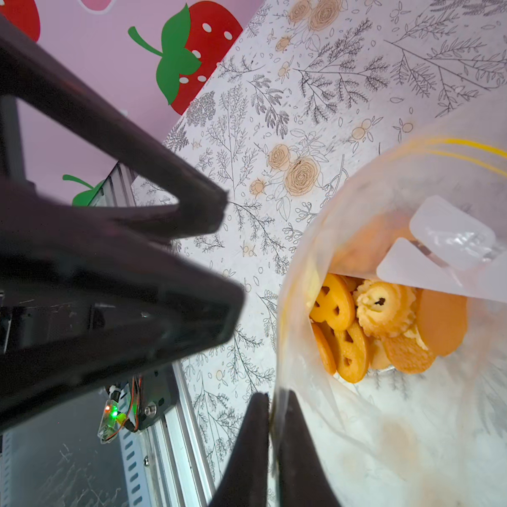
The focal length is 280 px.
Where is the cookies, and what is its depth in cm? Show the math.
Location: (375, 324)
Edge pixels: (357, 307), (413, 312)
Span in the image = sqrt((413 - 357)^2 + (312 - 307)^2) = 56 px
Physical span: about 3.3 cm
Depth = focal length * physical span / span in the image = 280 * 3.3 / 56 = 16.5 cm
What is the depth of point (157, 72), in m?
0.46
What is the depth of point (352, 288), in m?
0.20
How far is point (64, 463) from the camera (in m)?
0.42
